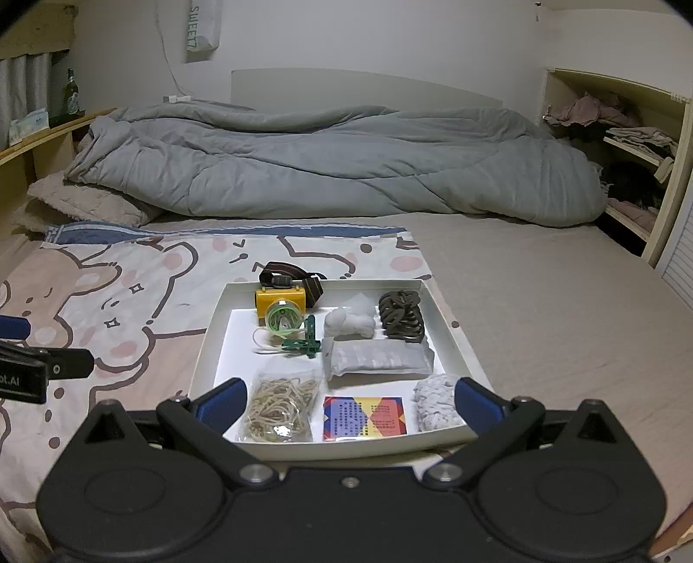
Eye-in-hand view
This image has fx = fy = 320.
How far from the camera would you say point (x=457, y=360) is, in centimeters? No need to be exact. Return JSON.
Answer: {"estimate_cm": 40}
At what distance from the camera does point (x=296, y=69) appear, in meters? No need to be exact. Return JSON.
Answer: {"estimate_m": 1.02}
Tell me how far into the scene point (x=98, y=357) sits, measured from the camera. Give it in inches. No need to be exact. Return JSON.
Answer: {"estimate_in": 15}
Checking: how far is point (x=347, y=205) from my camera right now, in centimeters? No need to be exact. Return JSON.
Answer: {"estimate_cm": 82}
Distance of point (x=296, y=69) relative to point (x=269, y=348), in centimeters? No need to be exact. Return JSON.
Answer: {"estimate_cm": 114}
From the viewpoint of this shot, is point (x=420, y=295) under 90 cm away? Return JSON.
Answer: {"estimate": true}
